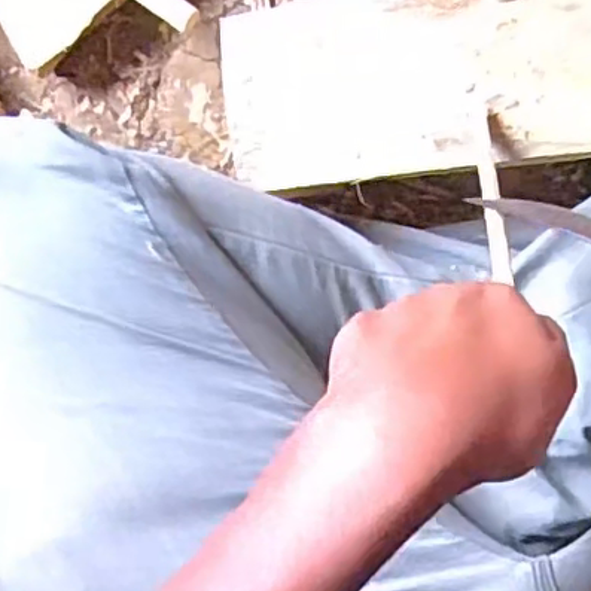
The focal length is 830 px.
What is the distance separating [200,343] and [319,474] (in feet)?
0.58

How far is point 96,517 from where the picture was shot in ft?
1.31

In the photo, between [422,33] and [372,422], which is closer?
[372,422]

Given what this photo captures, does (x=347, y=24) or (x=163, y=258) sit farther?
(x=347, y=24)

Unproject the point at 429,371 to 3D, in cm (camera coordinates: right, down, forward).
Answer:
(4.6, 2.6, 28.6)

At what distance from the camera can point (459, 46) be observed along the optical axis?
1.583 ft

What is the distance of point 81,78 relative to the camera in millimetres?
656

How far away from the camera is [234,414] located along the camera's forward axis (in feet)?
1.38

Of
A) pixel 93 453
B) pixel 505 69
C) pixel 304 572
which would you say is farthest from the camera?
pixel 505 69

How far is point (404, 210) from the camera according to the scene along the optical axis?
620 millimetres

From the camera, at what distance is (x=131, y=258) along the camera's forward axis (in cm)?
43.1

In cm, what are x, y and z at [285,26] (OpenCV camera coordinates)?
(-0.7, -16.8, 51.1)

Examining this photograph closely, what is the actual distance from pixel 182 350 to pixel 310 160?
0.15 metres

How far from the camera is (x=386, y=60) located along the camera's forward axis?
500mm

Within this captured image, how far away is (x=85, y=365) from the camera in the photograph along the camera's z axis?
0.41 m

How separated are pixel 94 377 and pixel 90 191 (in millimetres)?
98

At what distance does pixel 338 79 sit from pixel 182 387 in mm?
216

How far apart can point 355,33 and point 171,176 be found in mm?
147

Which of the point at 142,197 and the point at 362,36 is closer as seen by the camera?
the point at 142,197

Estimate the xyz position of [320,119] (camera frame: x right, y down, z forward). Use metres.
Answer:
(0.016, -0.109, 0.510)

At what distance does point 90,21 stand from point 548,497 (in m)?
0.46

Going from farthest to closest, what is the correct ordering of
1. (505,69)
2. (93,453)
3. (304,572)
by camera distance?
(505,69) > (93,453) > (304,572)

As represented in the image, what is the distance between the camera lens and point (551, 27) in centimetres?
47.0
